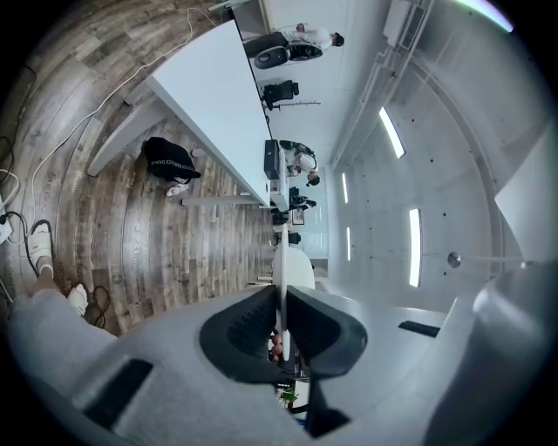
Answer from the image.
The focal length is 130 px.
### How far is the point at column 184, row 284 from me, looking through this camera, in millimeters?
Approximately 915 millimeters

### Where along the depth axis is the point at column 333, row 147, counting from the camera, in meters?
Approximately 4.660 meters

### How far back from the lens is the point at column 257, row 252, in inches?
Approximately 118.3 inches

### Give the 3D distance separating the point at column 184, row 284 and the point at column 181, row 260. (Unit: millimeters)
Approximately 208 millimeters

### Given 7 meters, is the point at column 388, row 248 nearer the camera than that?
Yes

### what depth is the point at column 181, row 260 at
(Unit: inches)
Approximately 36.3 inches

